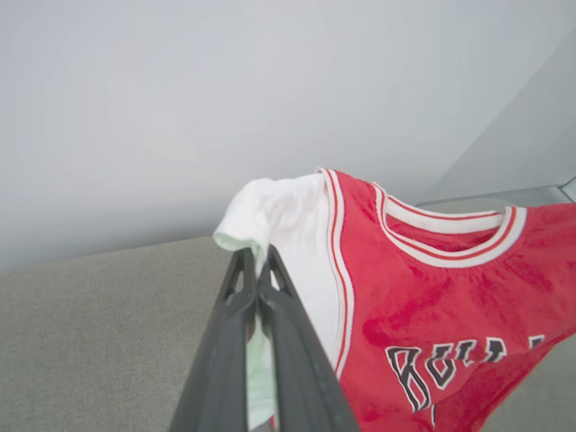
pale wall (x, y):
(x=115, y=89)
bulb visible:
nope
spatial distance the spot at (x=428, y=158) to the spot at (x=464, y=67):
20.0 centimetres
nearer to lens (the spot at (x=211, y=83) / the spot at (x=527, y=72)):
the spot at (x=211, y=83)
